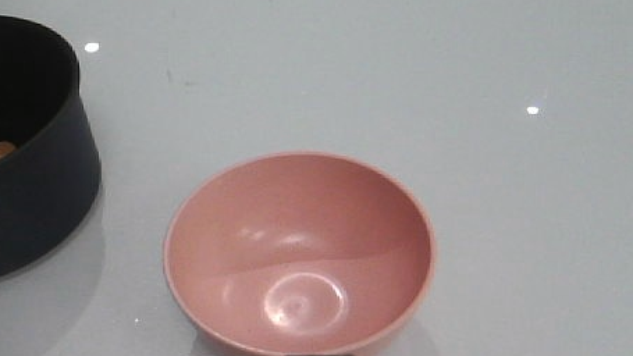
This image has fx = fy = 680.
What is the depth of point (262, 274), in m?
0.396
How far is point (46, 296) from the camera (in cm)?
41.1
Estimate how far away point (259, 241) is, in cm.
40.2
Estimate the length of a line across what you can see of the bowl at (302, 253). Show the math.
Physical span ≈ 13.7 cm
Opposite edges: (164, 259), (434, 249)
Apparent span = √((434 - 164)² + (259 - 249)²) = 270 px
